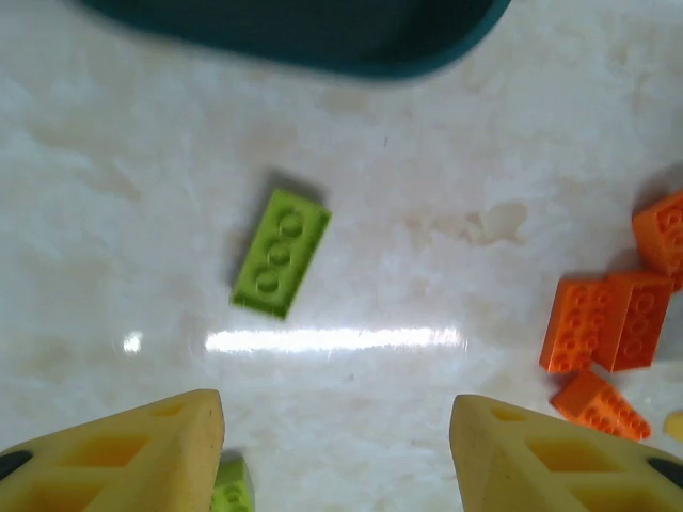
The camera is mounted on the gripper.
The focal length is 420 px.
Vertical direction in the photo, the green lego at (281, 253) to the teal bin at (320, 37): up.
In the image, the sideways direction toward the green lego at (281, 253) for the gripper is left.
